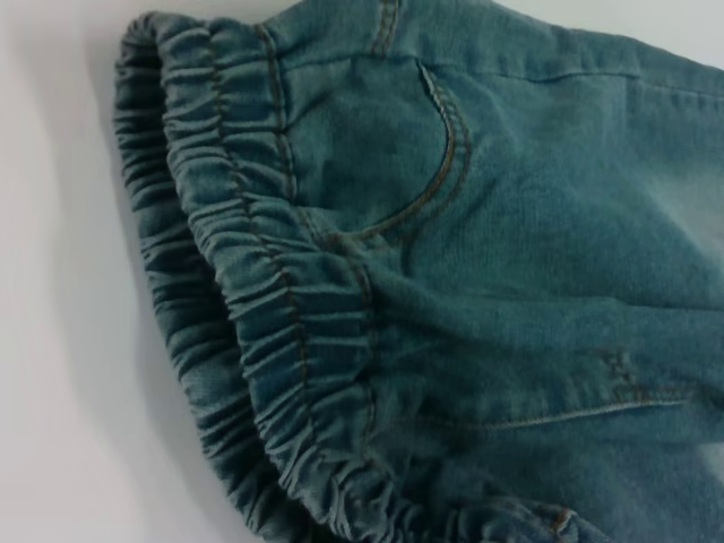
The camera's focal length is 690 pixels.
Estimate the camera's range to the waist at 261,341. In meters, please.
0.181 meters
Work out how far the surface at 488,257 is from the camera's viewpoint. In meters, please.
0.266 meters
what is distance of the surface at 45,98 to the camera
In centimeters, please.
20.5 centimeters
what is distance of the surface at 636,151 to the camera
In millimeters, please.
372 millimeters
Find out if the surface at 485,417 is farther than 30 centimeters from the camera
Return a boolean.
false
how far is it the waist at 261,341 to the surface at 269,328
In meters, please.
0.004 meters
